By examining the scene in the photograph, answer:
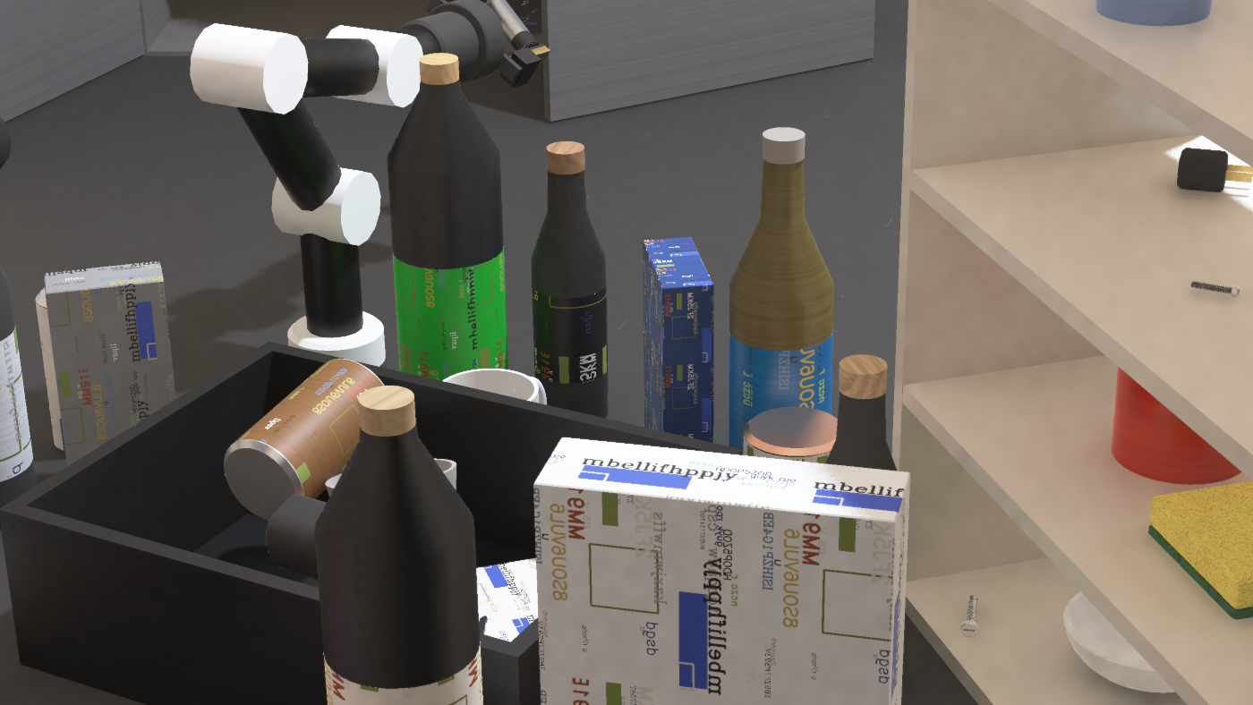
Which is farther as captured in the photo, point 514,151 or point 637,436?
point 514,151

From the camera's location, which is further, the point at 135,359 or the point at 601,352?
the point at 601,352

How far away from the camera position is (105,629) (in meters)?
1.563

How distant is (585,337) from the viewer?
6.248 ft

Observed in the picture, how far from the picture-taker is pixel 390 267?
2248 millimetres

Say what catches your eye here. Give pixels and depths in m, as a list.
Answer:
- box (677,339): 1.766 m
- bottle (447,232): 1.828 m

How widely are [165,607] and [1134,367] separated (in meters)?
0.640

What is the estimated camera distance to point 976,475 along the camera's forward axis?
1508 millimetres

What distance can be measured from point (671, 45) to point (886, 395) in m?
0.794

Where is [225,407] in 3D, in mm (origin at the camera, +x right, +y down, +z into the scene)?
(-296, 41, 1752)

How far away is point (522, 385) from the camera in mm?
1814

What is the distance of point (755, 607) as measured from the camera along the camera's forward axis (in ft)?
4.042

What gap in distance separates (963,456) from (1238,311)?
0.249m

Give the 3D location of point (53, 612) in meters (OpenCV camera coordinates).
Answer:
(-0.382, 0.173, 1.582)

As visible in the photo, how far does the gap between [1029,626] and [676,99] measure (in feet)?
3.894

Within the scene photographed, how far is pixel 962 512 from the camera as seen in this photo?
65.61 inches

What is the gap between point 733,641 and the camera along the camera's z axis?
4.081ft

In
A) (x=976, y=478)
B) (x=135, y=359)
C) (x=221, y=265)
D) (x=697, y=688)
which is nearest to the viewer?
(x=697, y=688)
